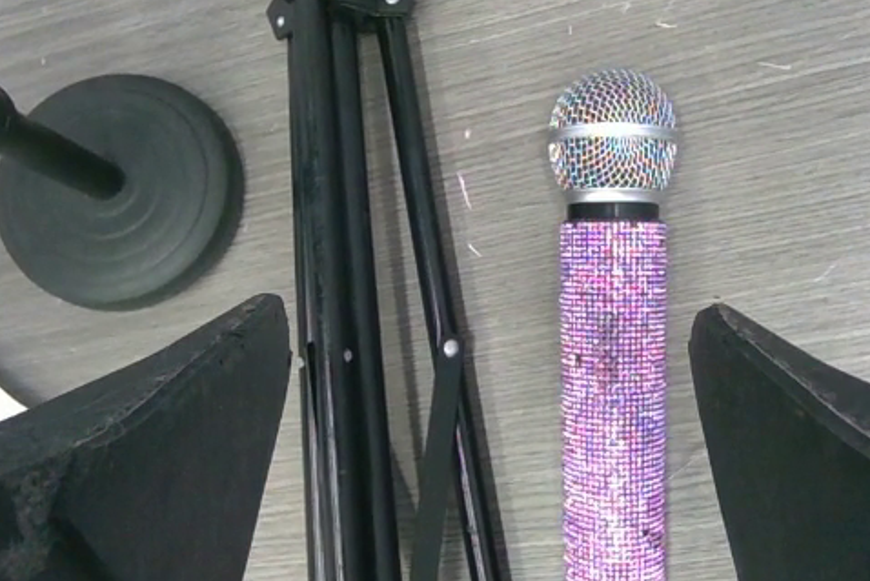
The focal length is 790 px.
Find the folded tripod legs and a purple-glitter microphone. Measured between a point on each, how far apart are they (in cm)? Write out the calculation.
Folded tripod legs: pixel (333, 144), depth ~ 30.7 cm
Purple-glitter microphone: pixel (610, 361), depth ~ 28.1 cm
Offset in the image plane ~ 13.1 cm
Depth offset = 30.7 - 28.1 = 2.6 cm
Total distance = sqrt(offset in the image plane**2 + depth offset**2) = sqrt(13.1**2 + 2.6**2) = 13.4 cm
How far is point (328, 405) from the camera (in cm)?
28.6
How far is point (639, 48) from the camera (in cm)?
32.9
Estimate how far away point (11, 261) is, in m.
0.388
